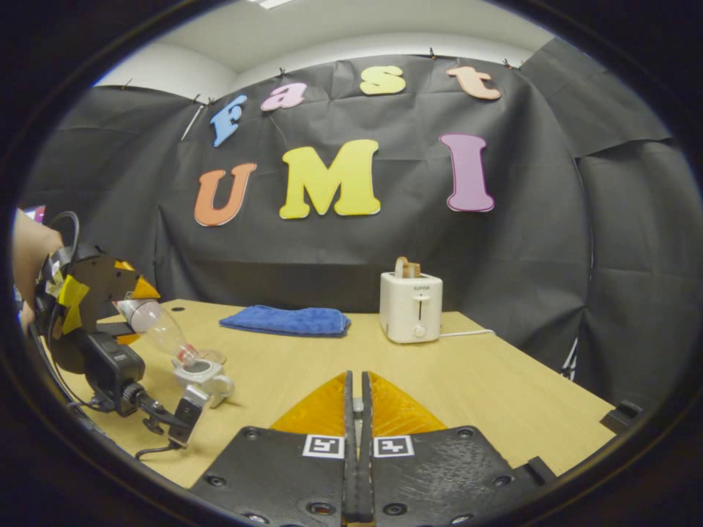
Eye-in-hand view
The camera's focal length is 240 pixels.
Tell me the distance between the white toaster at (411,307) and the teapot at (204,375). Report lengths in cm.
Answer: 41 cm.
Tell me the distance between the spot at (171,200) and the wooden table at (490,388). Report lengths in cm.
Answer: 139 cm.
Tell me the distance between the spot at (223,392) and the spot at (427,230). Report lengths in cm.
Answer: 67 cm.
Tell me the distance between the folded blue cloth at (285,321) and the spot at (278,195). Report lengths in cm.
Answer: 52 cm.
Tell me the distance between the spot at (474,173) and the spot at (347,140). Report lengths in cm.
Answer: 45 cm.
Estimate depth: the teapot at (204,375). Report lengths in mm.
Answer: 216 mm.
